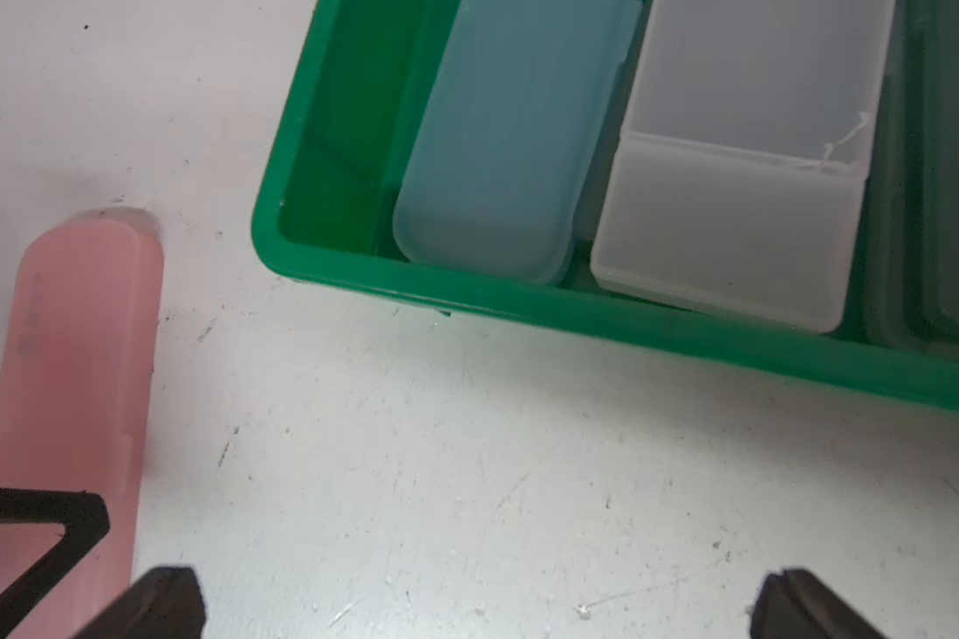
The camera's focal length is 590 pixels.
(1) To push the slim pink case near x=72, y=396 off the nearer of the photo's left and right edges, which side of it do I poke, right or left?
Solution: Right.
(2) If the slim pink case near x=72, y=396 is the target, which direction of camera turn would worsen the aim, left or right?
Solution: Right.
